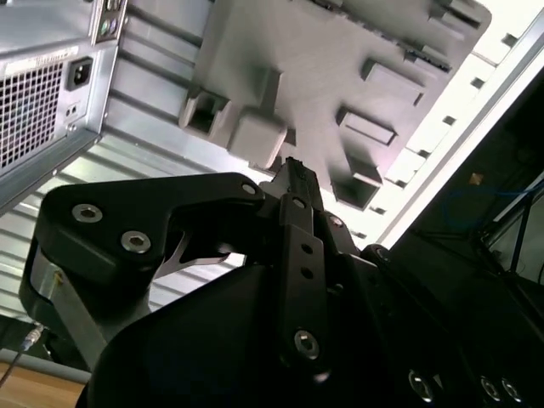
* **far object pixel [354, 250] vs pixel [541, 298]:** Pixel [541, 298].
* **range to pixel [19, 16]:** 17.0 cm.
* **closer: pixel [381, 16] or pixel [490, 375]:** Pixel [490, 375].
